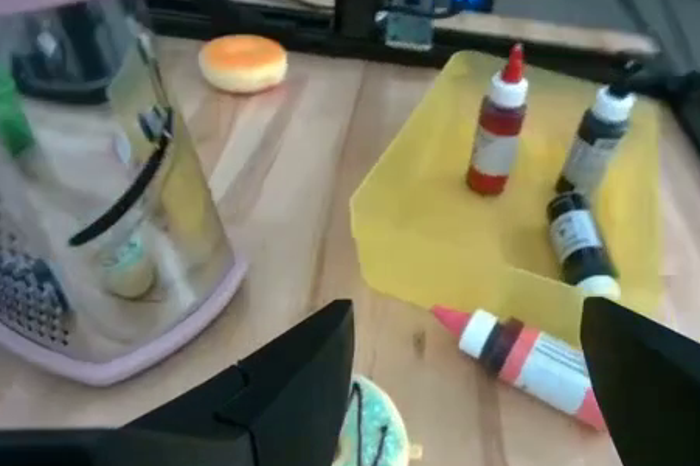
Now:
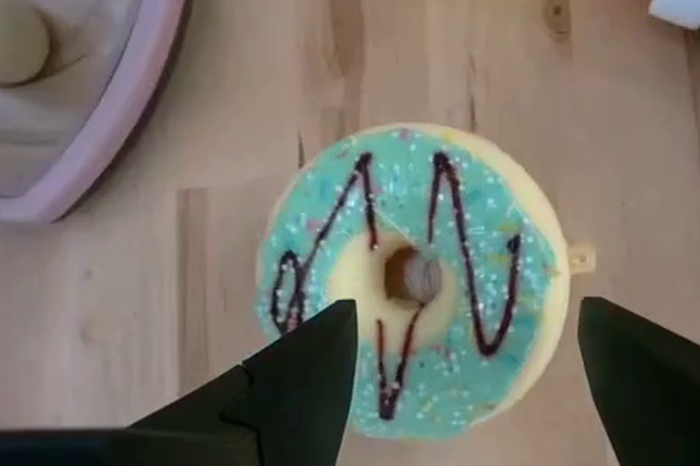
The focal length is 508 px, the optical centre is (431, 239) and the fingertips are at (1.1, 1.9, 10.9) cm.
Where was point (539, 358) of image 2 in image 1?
out of view
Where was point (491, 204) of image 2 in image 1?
[376, 408]
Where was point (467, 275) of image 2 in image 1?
[358, 441]
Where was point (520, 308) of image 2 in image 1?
[383, 461]
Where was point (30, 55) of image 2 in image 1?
[138, 286]
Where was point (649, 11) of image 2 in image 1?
[458, 348]
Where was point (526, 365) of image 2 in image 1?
out of view
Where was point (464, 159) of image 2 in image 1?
[366, 387]
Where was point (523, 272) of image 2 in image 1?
[386, 444]
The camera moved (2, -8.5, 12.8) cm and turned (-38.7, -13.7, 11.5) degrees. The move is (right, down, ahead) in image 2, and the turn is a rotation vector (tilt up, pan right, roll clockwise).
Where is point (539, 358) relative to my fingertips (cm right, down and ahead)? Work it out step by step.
In image 1: out of view, so can't triangulate
Depth by eye ≈ 11.9 cm
Right of the camera = (x - centre x) × depth / focal length = (539 - 431) × 11.9 / 508 = 2.5 cm
Down from the camera = (y - centre y) × depth / focal length = (358 - 239) × 11.9 / 508 = 2.8 cm
Offset = (right, down, depth) - fingertips = (2.5, 2.8, 11.9) - (1.1, 1.9, 10.9) = (1.4, 0.9, 1.0) cm
Between the fingers? maybe
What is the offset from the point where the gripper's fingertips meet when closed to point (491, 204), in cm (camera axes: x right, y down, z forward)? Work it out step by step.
In image 1: (376, 408)
Lens distortion: small
With the camera's turn undone = (376, 408) rotated by (38.7, 13.7, -11.5) degrees = (501, 46)
Parallax in y = 46 - 204 = -158 px
Pixels from centre = 46 - 239 = -193 px
Depth = (focal length × move down - pixels from centre × move ahead) / parallax = (508 × (-8.5) - (-193) × 12.8) / (-158) = (-4318 - (-2470.4)) / (-158) = -1847.6 / (-158) = 11.7 cm
Right of the camera = (x - centre x) × depth / focal length = (491 - 431) × 11.7 / 508 = 1.4 cm
Down from the camera = (y - centre y) × depth / focal length = (204 - 239) × 11.7 / 508 = -0.8 cm
Offset = (right, down, depth) - fingertips = (1.4, -0.8, 11.7) - (1.1, 1.9, 10.9) = (0.3, -2.7, 0.8) cm
Between the fingers? no
